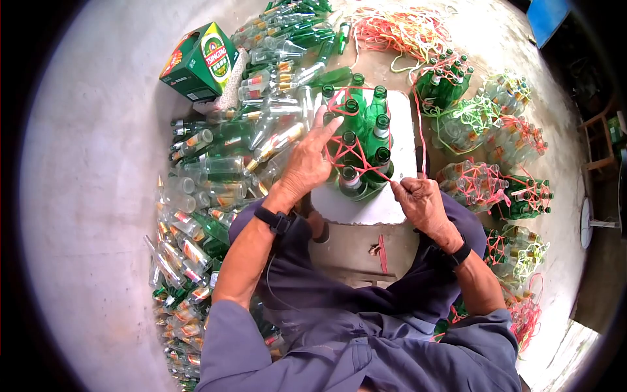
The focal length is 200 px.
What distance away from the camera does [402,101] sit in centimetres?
60.2

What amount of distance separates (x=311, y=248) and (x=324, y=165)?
0.561 meters

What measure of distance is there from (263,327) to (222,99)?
42.98 inches

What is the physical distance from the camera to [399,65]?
82.6 cm

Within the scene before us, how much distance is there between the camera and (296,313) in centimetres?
39.3

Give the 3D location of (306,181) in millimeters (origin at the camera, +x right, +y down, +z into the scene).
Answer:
(-34, -25, 339)

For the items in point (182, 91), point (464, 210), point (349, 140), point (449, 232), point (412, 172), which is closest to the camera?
point (449, 232)

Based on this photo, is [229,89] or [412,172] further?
[229,89]

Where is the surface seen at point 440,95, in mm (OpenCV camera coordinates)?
(459, -408, 643)

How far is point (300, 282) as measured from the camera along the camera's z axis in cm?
41.0

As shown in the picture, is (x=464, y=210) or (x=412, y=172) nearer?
(x=464, y=210)

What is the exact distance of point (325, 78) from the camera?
33.62 inches

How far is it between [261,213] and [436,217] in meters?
0.287

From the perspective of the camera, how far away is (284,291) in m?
0.399

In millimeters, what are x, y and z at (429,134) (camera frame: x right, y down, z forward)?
(450, -274, 777)

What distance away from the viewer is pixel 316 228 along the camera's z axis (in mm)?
742

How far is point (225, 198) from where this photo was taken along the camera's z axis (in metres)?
0.786

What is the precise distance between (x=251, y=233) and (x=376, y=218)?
377 millimetres

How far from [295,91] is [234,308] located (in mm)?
928

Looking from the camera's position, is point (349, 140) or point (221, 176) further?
point (221, 176)

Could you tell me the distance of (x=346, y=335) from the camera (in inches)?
12.98

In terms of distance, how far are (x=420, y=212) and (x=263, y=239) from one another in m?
0.256

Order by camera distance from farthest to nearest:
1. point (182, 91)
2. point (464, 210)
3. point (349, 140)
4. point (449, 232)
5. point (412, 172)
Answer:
1. point (182, 91)
2. point (412, 172)
3. point (464, 210)
4. point (349, 140)
5. point (449, 232)
